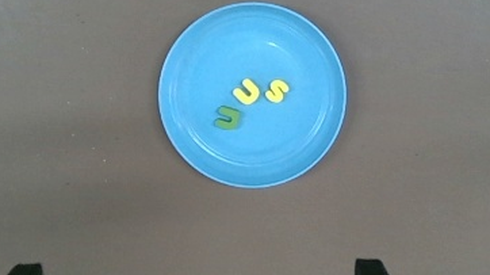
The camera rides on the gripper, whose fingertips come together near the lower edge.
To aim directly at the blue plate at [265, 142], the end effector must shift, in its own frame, down.
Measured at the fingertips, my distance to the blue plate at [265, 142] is 417 mm.
